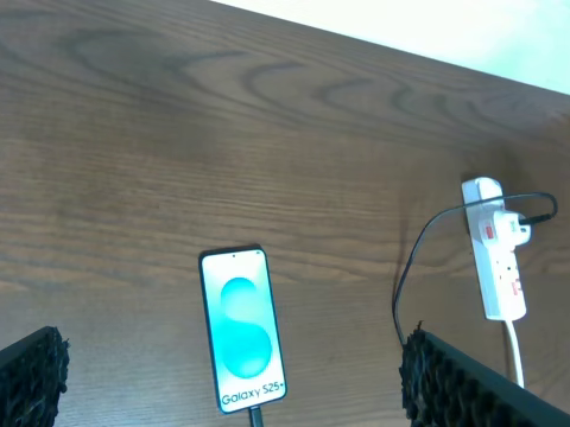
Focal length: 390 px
the phone along-axis distance ahead of gripper - 24.9 centimetres
